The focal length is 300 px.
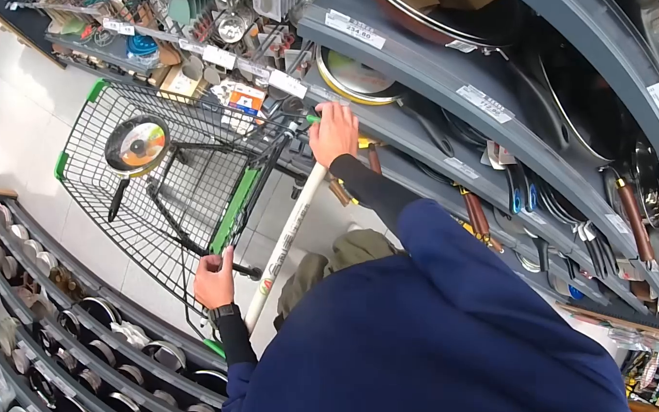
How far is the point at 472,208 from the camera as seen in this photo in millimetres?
878

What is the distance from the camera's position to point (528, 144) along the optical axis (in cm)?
45.0

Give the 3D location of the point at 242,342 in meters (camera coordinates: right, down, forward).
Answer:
(-0.170, 0.256, 0.512)

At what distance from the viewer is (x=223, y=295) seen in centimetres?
54.6

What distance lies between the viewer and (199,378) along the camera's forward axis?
1243 mm

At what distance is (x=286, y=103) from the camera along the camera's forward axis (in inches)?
47.03

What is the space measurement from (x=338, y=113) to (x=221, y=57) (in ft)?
1.291

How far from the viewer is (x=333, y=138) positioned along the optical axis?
0.543m

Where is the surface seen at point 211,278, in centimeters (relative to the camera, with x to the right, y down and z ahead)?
(-23.4, 14.0, 54.6)

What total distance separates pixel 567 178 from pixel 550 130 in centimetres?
18.4

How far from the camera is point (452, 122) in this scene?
703 millimetres

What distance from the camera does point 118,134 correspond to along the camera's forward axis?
98.7 centimetres

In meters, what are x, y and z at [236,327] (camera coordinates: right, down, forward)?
(-0.183, 0.230, 0.521)

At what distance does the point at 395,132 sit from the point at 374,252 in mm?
295

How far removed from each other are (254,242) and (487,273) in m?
1.390

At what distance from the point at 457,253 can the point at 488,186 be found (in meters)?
0.545

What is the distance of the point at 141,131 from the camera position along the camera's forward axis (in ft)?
3.298
